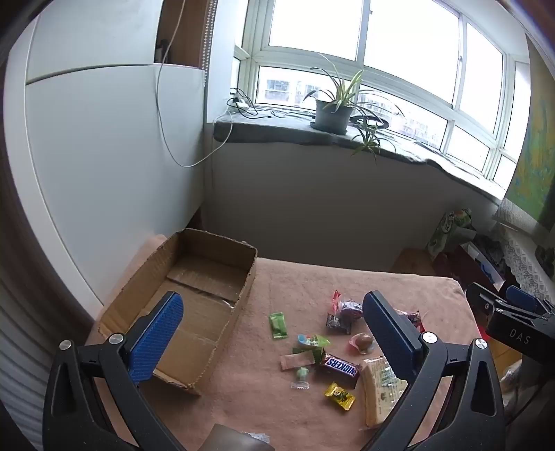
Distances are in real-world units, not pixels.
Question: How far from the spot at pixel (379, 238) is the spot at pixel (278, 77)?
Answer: about 117.1 centimeters

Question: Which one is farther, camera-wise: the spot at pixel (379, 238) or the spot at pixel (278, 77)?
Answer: the spot at pixel (278, 77)

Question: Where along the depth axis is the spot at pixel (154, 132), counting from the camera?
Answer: about 39.5 centimeters

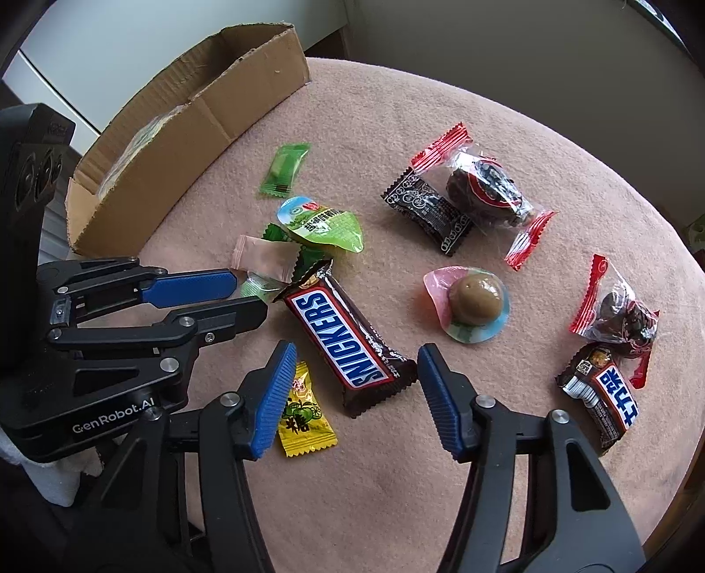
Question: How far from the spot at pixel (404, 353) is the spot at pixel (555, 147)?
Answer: about 19.2 centimeters

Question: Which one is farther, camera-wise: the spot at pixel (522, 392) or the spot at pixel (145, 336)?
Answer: the spot at pixel (522, 392)

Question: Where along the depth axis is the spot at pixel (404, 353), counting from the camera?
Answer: about 13.2 centimeters

